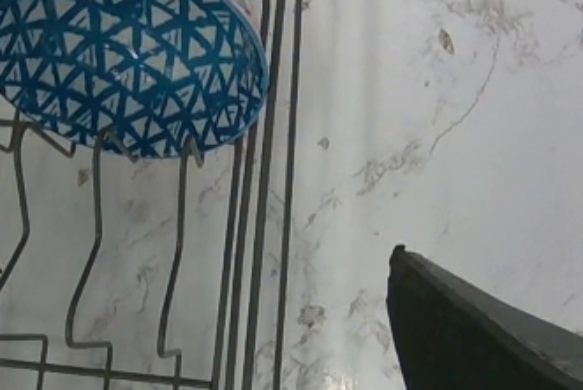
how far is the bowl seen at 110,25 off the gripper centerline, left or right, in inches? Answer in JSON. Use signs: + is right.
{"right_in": -1.5}

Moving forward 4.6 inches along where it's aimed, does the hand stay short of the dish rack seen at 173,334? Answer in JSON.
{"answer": false}

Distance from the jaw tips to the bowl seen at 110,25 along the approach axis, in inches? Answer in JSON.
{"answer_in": 6.7}

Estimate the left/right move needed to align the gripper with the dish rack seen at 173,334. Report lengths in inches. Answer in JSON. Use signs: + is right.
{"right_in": -0.4}

